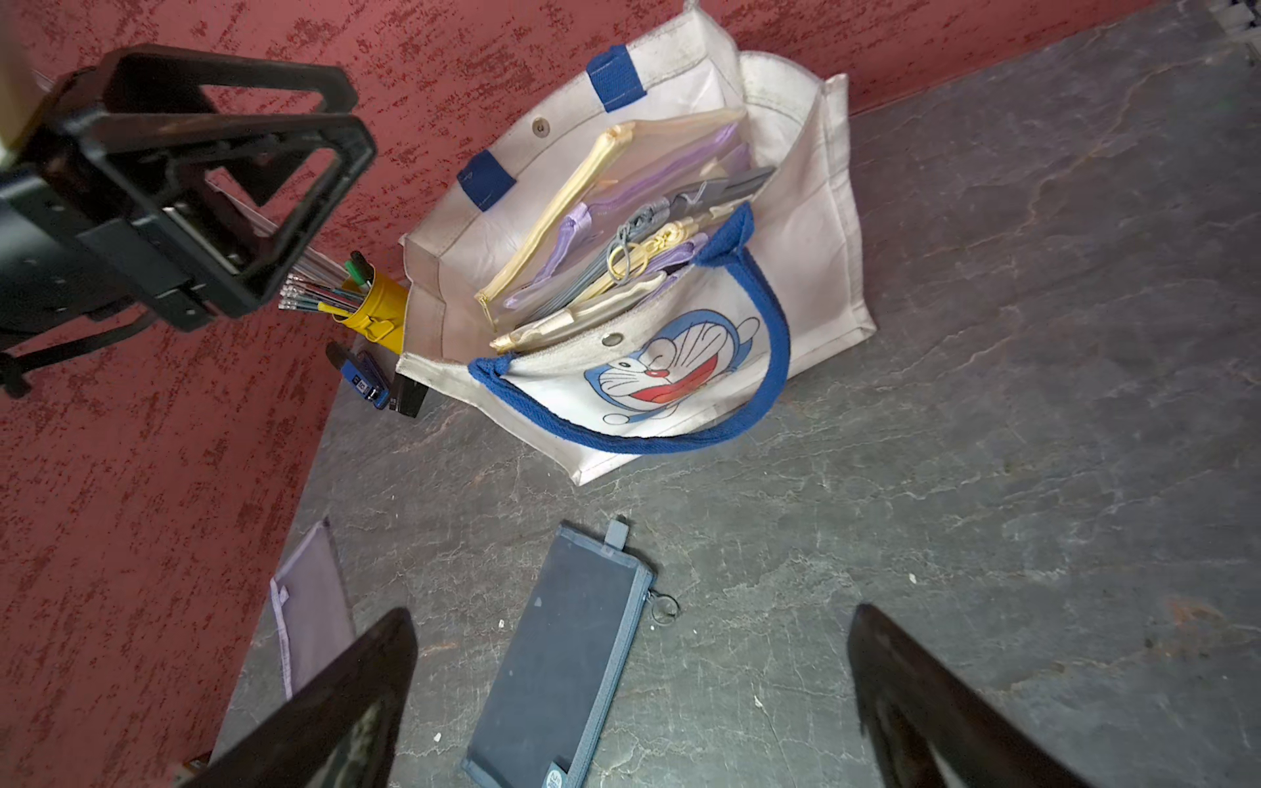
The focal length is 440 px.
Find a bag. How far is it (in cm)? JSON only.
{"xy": [615, 395], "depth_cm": 34.3}
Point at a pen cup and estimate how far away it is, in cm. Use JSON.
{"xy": [378, 316], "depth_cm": 63.6}
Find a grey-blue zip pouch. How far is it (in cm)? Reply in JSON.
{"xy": [540, 723], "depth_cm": 39.7}
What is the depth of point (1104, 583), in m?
0.27
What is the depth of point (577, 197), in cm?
25.0
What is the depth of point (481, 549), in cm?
50.4
